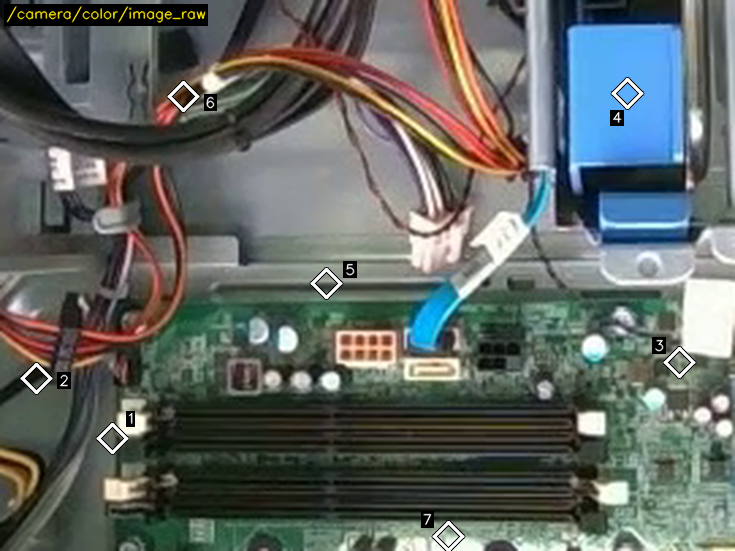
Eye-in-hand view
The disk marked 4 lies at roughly 19.3 centimetres from the camera.
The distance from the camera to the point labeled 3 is 32.8 centimetres.
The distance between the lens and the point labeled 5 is 36.4 centimetres.
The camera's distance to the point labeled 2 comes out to 38.6 centimetres.
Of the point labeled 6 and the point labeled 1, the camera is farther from the point labeled 1.
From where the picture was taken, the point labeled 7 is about 34.7 centimetres away.
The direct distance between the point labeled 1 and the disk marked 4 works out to 24.2 centimetres.
